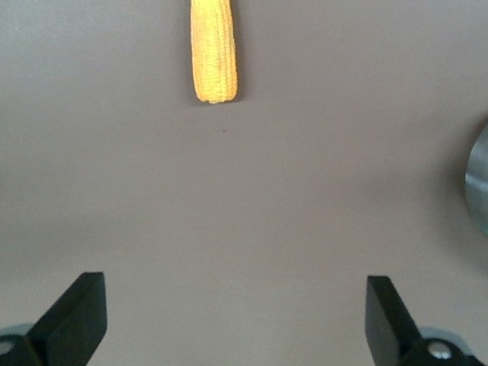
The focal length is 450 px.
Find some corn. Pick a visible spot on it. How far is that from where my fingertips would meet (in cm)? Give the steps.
Where the fingertips would meet: pixel (240, 286), depth ≈ 16.4 cm
Corn: pixel (211, 20), depth ≈ 49.8 cm
Forward = object depth - fingertip depth = 49.8 - 16.4 = 33.4 cm
Right of the fingertips ≈ -5.4 cm
Down from the fingertips ≈ -17.7 cm
Distance = √(forward² + right² + down²) = √(33.4² + (-5.4)² + (-17.7)²) = 38.2 cm
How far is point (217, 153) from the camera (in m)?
0.578
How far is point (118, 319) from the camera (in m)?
0.623
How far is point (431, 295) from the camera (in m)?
0.622
